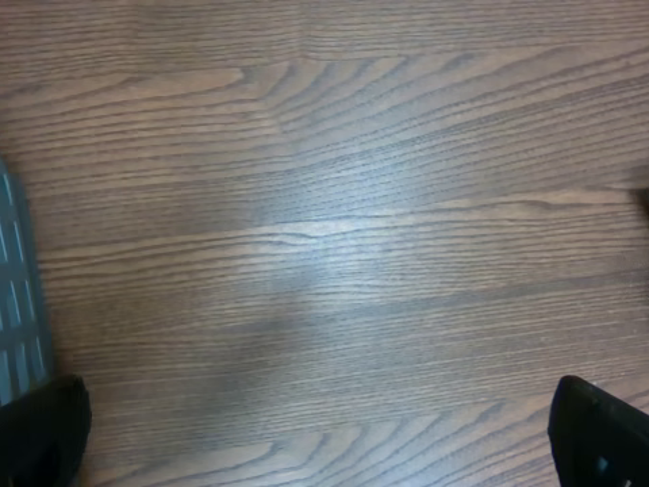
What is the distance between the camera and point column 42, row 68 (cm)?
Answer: Approx. 31 cm
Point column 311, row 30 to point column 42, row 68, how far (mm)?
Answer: Approx. 202 mm
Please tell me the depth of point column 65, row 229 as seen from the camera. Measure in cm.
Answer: Approx. 31 cm
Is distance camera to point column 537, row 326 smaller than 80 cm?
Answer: Yes
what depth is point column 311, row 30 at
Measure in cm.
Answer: Approx. 34 cm
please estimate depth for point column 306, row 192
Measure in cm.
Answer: Approx. 34 cm
